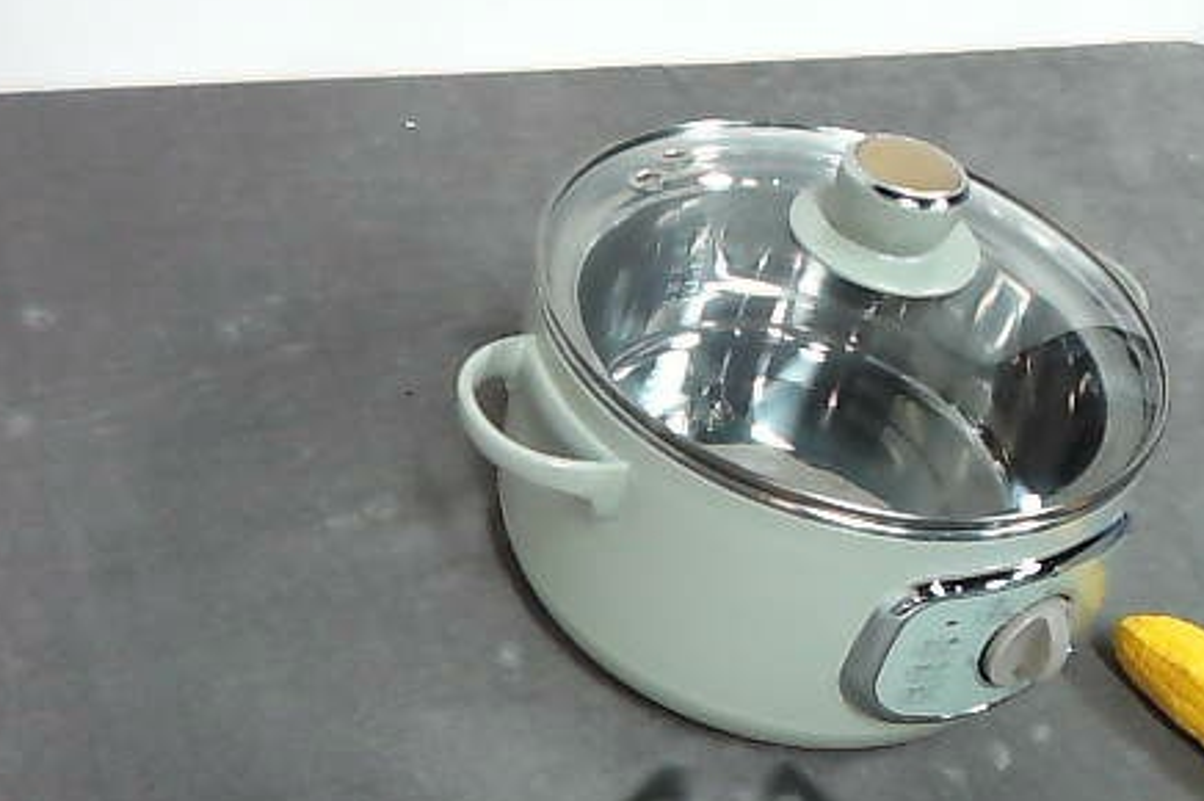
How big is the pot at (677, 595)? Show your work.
Physical size ~ 22.3 cm
Edges: (537, 280), (1099, 593)
Size in pixels = sqrt((1099 - 537)**2 + (593 - 280)**2) = 643 px
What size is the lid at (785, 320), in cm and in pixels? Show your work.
Physical size ~ 23.8 cm
Edges: (539, 288), (1164, 370)
Size in pixels = sqrt((1164 - 539)**2 + (370 - 288)**2) = 630 px
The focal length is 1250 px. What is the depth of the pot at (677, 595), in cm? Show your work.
Distance = focal length * physical size / size in pixels = 1250 * 22.3 / 643 = 43.4 cm
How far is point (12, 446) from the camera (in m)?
0.514
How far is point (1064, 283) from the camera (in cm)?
52.3
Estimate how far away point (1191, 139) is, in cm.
95.1
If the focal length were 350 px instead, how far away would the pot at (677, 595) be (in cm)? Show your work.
Distance = focal length * physical size / size in pixels = 350 * 22.3 / 643 = 12.1 cm
